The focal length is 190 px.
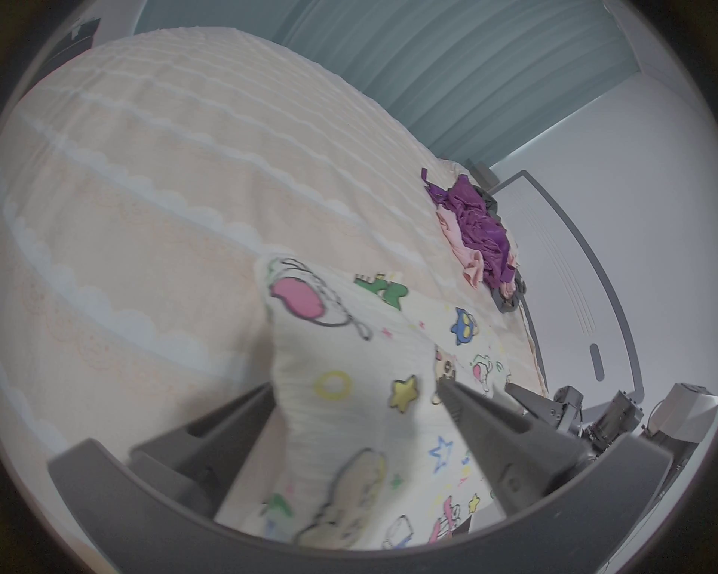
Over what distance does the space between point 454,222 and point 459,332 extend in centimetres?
29.0

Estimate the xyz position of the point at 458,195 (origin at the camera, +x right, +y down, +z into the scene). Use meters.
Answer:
(0.258, -0.236, 0.436)

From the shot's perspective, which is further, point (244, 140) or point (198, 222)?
point (244, 140)

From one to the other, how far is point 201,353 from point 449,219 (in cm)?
45.5

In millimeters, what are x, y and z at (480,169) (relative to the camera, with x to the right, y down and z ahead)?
(987, -946, 1251)

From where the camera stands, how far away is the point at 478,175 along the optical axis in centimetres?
122.9

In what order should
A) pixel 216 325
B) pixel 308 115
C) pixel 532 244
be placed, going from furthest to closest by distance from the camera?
pixel 532 244 > pixel 308 115 > pixel 216 325

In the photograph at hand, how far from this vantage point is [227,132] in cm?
13.5

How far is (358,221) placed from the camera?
19.6 cm

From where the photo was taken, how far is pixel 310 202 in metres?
0.164

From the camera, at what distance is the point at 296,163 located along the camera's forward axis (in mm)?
176

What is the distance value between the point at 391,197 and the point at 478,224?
25.9 centimetres

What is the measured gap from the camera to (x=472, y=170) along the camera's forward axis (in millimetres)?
1284

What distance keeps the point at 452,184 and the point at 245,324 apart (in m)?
1.013

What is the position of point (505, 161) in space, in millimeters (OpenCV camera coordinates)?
(1204, -1029, 1162)

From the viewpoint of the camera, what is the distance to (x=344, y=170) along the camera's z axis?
228mm

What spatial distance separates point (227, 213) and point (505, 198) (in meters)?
1.554

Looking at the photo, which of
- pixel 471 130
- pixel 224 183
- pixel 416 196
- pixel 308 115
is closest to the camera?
pixel 224 183

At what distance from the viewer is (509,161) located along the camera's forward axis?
1.127 metres

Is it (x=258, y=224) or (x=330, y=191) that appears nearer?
(x=258, y=224)

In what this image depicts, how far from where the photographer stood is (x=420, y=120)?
1.048 metres

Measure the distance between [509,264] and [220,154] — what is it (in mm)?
607

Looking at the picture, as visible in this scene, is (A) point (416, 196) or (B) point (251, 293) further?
(A) point (416, 196)
